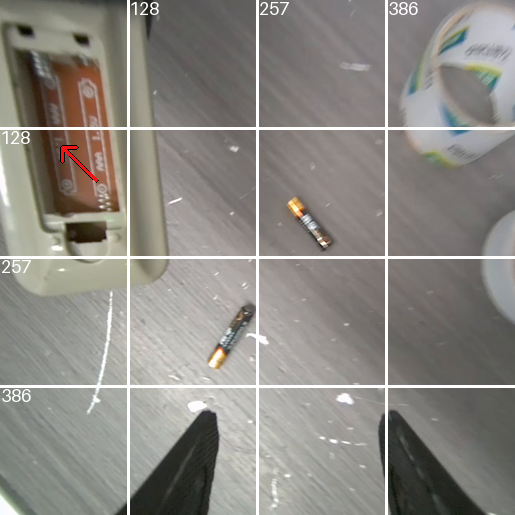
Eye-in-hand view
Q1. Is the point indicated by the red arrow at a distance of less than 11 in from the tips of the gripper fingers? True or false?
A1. true

